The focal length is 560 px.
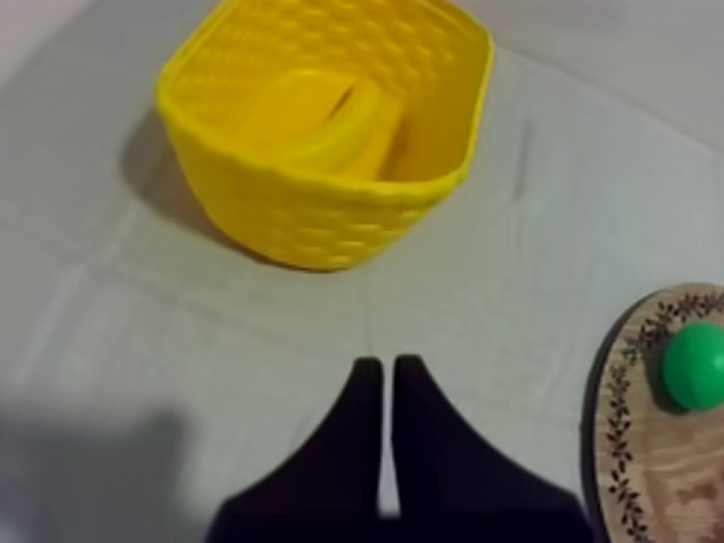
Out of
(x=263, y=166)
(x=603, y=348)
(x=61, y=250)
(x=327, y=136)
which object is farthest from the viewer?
(x=327, y=136)

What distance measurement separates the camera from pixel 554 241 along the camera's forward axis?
451 millimetres

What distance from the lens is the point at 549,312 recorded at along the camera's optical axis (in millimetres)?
415

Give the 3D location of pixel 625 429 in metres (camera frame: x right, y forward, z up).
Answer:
(0.191, 0.364, -0.116)

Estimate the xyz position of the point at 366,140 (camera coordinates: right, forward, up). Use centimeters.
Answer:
(0.3, 46.2, 11.0)

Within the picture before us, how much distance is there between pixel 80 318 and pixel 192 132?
0.153 meters

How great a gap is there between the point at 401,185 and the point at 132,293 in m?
0.196

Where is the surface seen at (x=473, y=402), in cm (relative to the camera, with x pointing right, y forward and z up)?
(7.5, 36.7, -8.9)

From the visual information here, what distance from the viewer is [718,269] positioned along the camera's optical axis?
0.481m

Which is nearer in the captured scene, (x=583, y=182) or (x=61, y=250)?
(x=61, y=250)

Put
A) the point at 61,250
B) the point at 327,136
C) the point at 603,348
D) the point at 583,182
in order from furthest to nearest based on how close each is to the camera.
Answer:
the point at 583,182
the point at 327,136
the point at 603,348
the point at 61,250

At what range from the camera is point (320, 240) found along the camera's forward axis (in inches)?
13.39

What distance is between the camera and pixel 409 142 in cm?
45.8

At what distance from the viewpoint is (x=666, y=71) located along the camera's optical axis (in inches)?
20.82

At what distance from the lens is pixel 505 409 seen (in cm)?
36.8

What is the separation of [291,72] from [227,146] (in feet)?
0.716

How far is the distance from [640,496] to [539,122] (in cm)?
36.3

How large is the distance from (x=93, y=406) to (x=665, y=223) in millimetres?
519

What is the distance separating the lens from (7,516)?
0.856 feet

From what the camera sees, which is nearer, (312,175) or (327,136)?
(312,175)

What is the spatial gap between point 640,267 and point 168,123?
0.403 meters

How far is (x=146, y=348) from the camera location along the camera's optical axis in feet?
1.110

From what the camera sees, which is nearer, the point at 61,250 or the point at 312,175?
the point at 312,175
